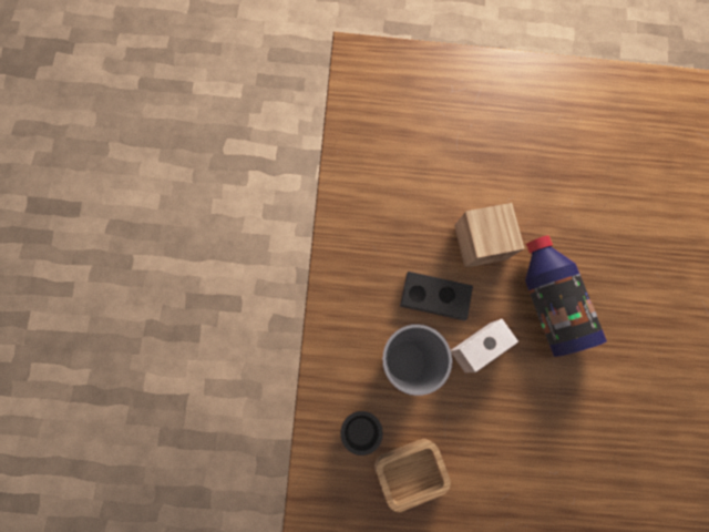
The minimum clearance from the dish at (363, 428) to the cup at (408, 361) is 1.8 inches.
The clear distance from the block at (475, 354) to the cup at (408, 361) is 1.0 inches.
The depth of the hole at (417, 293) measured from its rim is 0.3 inches.
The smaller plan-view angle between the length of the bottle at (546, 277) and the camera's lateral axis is 73 deg.
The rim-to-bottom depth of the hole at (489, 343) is 0.7 inches.
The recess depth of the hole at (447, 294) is 0.5 inches.
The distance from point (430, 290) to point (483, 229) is 3.9 inches.
